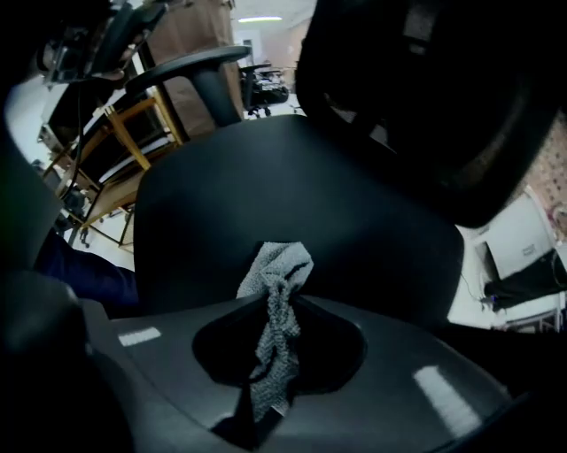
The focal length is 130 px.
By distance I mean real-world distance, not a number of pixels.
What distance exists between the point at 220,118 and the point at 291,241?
335mm

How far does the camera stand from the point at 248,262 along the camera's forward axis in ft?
0.425

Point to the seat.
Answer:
[291, 181]

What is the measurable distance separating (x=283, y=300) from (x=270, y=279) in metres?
0.020

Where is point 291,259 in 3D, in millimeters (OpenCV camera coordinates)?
(6, 29, 116)

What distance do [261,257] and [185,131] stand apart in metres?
0.667

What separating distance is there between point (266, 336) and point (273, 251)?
0.235 feet

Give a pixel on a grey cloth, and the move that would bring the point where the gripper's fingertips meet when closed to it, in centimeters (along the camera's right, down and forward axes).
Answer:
[276, 323], offset (0.1, 2.0, -1.9)

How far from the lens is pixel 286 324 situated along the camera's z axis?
88 millimetres

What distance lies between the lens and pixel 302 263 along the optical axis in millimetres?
118

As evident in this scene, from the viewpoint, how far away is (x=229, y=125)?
0.874ft

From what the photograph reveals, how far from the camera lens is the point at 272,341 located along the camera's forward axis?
84 millimetres

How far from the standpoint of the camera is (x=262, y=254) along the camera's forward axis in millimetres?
125

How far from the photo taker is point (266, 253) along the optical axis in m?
0.124

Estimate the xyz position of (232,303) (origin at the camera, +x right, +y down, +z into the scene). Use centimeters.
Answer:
(-3.2, 4.8, 7.4)

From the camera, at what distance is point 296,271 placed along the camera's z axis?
116mm
